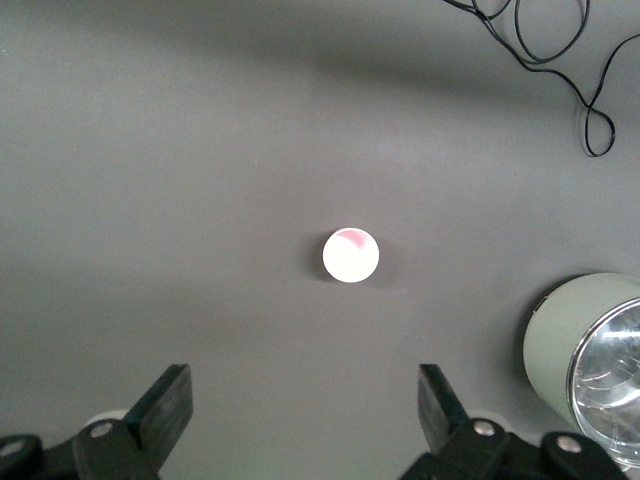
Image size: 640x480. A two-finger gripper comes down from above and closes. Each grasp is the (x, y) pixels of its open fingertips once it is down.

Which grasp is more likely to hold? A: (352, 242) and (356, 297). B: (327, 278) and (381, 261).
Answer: B

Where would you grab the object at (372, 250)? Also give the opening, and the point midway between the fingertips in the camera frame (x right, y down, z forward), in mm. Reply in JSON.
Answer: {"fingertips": [[331, 278], [377, 238]], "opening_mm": 90, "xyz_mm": [46, 25, 576]}

